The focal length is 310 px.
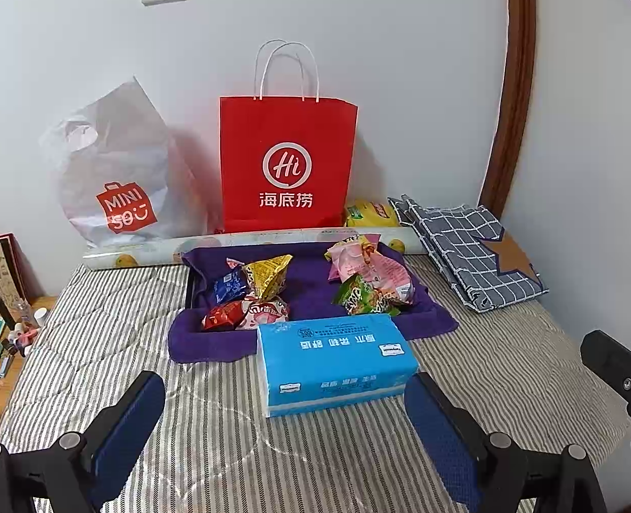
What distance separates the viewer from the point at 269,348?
288 mm

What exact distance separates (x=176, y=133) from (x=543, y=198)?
828 mm

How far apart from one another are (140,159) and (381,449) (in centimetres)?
49.7

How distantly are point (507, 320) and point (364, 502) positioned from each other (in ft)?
1.294

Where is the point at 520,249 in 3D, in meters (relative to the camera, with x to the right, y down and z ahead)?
(0.473, -0.027, 0.607)

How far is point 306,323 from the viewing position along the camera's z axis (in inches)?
12.78

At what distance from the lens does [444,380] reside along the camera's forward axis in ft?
1.126

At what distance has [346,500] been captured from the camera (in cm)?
20.9

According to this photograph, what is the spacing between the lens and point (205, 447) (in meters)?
0.238

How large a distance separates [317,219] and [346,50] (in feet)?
1.168

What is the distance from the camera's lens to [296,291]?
46.3 cm

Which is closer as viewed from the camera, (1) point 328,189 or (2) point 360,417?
(2) point 360,417

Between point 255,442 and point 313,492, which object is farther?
point 255,442

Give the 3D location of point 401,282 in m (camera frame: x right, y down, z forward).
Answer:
(0.117, 0.033, 0.412)

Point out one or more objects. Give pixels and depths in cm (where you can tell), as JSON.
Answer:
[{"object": "pink bag", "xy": [371, 266], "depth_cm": 42.9}, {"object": "green bag", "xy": [358, 299], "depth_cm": 39.9}, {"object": "red paper bag", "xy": [288, 164], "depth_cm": 52.4}, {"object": "red packet", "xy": [222, 317], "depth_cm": 35.5}, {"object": "white Miniso bag", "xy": [118, 179], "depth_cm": 40.8}, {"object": "cluttered bedside stand", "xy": [1, 362]}]

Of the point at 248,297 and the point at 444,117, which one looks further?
the point at 444,117

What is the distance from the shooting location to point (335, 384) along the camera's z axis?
0.271 m

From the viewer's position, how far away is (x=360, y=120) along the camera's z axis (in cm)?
61.4
